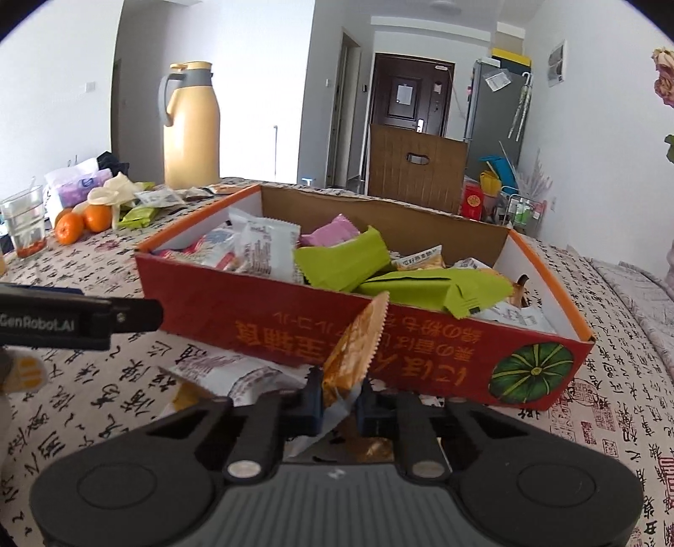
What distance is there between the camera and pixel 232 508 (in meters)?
0.044

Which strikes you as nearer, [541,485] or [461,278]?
[541,485]

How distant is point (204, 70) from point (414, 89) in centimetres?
428.4

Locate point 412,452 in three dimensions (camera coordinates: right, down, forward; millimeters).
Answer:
(16, 32, 61)

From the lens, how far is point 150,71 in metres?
2.376

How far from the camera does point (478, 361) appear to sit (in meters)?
0.171

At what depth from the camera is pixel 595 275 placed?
455 mm

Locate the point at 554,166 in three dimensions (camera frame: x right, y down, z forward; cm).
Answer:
(134.4, -85.8, 146.8)

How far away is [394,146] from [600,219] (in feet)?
2.979

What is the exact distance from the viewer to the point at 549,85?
144.3cm

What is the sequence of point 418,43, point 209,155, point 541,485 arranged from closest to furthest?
point 541,485
point 209,155
point 418,43

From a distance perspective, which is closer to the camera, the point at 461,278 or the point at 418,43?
the point at 461,278

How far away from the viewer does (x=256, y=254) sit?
0.649 ft

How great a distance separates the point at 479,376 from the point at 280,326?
0.417ft

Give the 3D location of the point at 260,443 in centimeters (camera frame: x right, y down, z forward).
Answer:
(-1.8, 3.2, 6.5)

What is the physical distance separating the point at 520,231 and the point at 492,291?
197.4 cm

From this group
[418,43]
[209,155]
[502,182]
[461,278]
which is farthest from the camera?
[418,43]

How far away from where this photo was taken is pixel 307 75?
2.182 m

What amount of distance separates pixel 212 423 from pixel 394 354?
128 millimetres

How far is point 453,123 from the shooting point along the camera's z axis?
3.706 m

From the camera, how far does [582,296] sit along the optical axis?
364mm

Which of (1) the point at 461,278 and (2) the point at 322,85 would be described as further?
(2) the point at 322,85

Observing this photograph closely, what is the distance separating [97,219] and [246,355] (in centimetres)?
39.0
